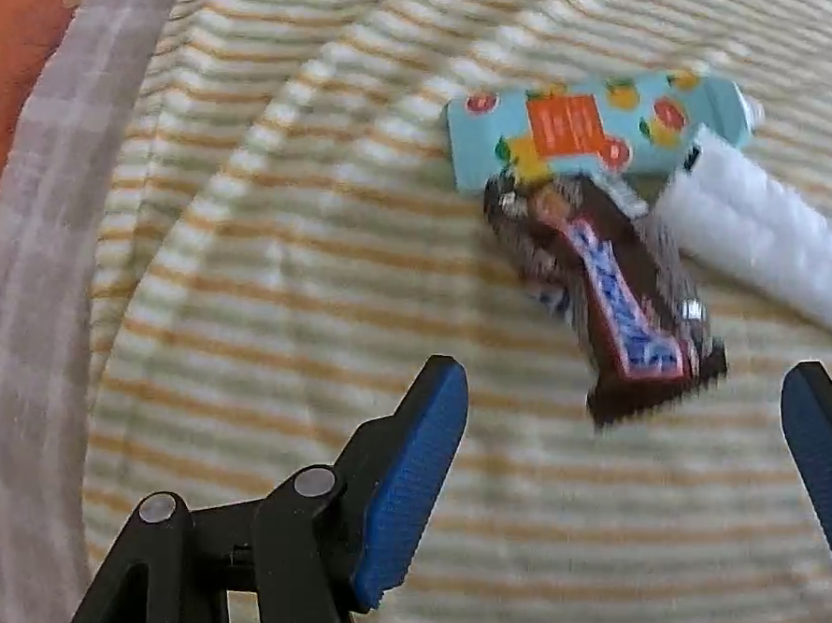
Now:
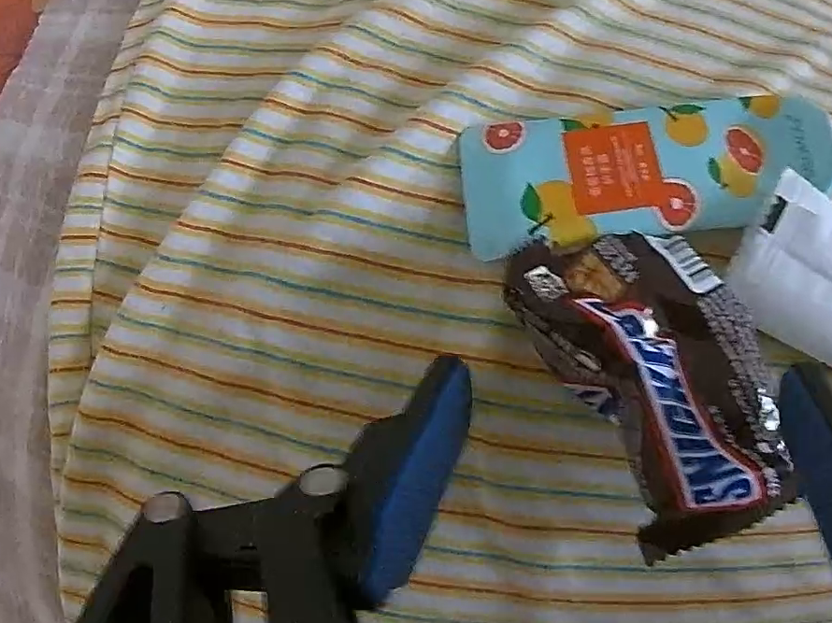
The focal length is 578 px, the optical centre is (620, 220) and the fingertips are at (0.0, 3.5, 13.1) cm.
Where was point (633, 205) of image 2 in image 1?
[581, 153]
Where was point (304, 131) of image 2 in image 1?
[324, 100]
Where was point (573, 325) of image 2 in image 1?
[535, 231]
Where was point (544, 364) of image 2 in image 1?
[513, 271]
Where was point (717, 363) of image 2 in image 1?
[648, 267]
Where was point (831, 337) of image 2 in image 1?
[742, 257]
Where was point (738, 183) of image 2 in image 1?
[664, 138]
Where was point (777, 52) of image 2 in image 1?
[700, 44]
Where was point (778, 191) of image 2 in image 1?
[694, 143]
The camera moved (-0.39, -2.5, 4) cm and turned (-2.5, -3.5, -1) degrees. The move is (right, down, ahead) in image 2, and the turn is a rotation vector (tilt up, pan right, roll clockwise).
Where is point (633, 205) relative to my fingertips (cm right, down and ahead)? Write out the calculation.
Same point in image 1: (581, 153)
Lens distortion: small
Corrected for the turn = (581, 153) rotated by (2.5, 3.5, 1) degrees = (618, 127)
Shift in y = 127 - 205 = -78 px
Pixels from centre = 127 - 220 = -93 px
Depth = (focal length * move down - pixels from centre * move ahead) / shift = (578 * (-2.5) - (-93) * 4) / (-78) = (-1445 - (-372)) / (-78) = -1073 / (-78) = 13.8 cm
Right of the camera = (x - centre x) * depth / focal length = (633 - 620) * 13.8 / 578 = 0.3 cm
Down from the camera = (y - centre y) * depth / focal length = (205 - 220) * 13.8 / 578 = -0.4 cm
From the fingertips = (right, down, depth) - fingertips = (0.3, -0.4, 13.8) - (0.0, 3.5, 13.1) = (0.3, -3.9, 0.7) cm
Between the fingers? no
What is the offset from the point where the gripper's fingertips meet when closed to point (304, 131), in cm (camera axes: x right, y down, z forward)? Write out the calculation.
Same point in image 1: (324, 100)
Lens distortion: noticeable, but triangulation still works here
Corrected for the turn = (324, 100) rotated by (2.5, 3.5, 1) degrees = (367, 73)
Shift in x = 367 - 304 = 63 px
Pixels from centre = 367 - 620 = -253 px
Depth = (focal length * move right - pixels from centre * move ahead) / shift = (578 * (-0.39) - (-253) * 4) / 63 = (-225.42 - (-1012)) / 63 = 786.58 / 63 = 12.5 cm
Right of the camera ≈ -7.7 cm
Down from the camera ≈ -2.2 cm
From the fingertips = (right, down, depth) - fingertips = (-7.7, -2.2, 12.5) - (0.0, 3.5, 13.1) = (-7.7, -5.7, -0.6) cm
Between the fingers? no
